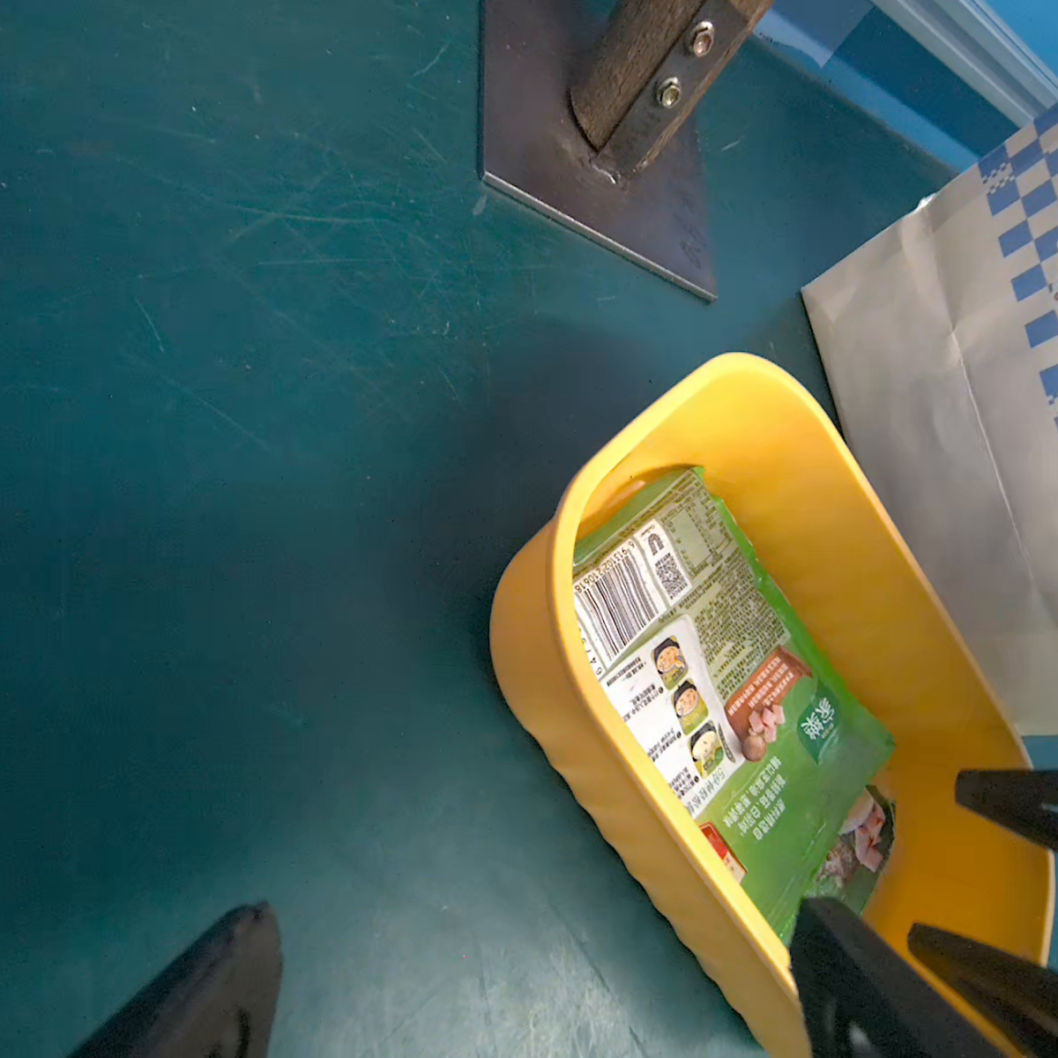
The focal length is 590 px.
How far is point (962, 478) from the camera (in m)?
0.30
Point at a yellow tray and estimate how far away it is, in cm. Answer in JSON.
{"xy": [742, 424], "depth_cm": 21.9}
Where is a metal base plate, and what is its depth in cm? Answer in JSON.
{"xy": [649, 218], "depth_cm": 29.1}
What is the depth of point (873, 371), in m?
0.33
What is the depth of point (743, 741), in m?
0.23
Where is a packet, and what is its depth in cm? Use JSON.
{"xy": [766, 747], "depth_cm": 23.4}
